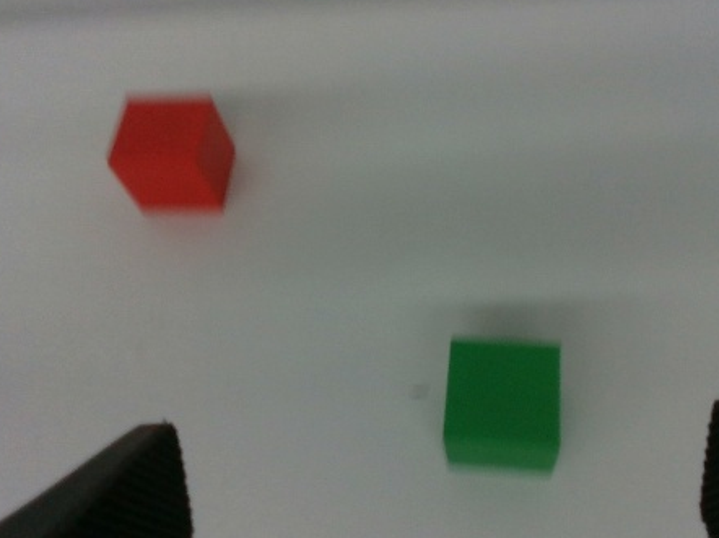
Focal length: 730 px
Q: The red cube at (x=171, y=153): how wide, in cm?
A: 7.4 centimeters
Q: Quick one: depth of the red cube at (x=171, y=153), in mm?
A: 390 millimeters
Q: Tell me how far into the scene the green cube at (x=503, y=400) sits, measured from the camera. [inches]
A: 12.0 inches
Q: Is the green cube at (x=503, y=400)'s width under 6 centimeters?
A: yes
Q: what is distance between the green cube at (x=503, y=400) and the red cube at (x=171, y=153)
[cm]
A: 22.0 centimeters
